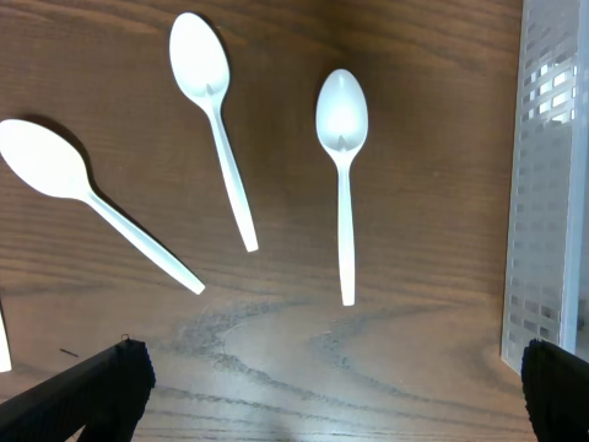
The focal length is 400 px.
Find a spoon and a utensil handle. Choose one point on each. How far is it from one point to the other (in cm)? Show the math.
Spoon: pixel (341, 112), depth: about 28.5 cm
Utensil handle: pixel (150, 247), depth: about 28.1 cm
Gap in the image plane: about 16.6 cm
Depth gap = 28.5 - 28.1 = 0.4 cm
Distance = sqrt(gap in the image plane^2 + depth gap^2) = sqrt(16.6^2 + 0.4^2) = 16.6 cm
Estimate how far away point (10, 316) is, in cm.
27.2
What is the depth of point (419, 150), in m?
0.304
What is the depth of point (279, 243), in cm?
29.2
